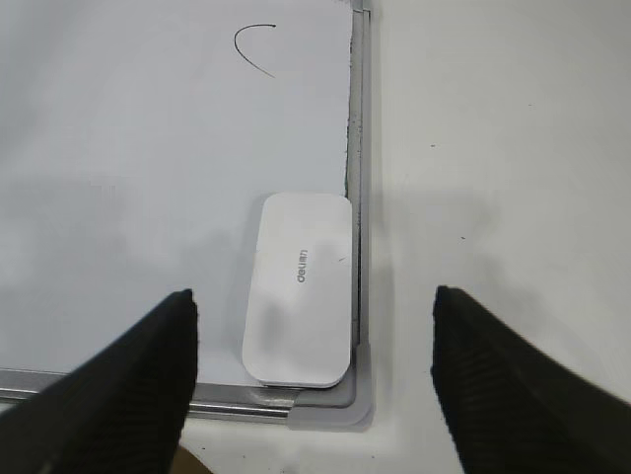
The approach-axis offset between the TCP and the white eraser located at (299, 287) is 15cm.
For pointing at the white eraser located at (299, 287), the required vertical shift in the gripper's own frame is down.
